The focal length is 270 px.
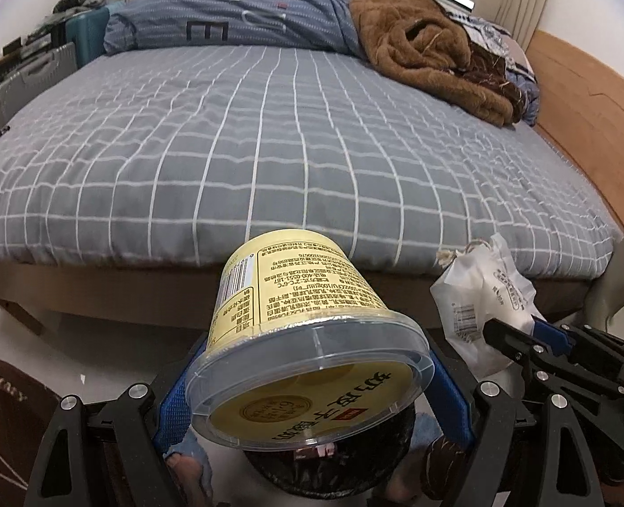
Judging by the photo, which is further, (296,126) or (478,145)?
(478,145)

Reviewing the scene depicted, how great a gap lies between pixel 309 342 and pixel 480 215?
1.054ft

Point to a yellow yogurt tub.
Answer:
(302,312)

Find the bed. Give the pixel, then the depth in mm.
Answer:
(271, 152), 269 mm

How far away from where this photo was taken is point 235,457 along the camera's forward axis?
0.48 metres

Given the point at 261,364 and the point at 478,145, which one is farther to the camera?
the point at 478,145

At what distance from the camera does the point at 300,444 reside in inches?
4.04

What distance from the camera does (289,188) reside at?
0.25 metres

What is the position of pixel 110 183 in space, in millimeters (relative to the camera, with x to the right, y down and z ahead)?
(-205, -74, 217)

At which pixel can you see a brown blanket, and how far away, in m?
(431, 58), 0.660 m

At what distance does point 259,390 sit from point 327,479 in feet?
1.36

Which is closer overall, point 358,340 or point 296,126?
point 358,340

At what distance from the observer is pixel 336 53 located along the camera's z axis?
2.653 feet

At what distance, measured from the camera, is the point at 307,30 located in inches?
27.98

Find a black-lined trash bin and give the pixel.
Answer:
[329, 472]

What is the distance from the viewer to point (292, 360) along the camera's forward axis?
0.06m

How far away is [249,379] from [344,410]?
0.158ft

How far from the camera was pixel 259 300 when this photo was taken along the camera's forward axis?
0.271 ft

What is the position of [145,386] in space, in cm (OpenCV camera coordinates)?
(-5.3, 4.1, 6.7)

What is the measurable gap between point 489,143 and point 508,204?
0.26 metres

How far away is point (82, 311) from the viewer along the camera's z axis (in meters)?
0.35
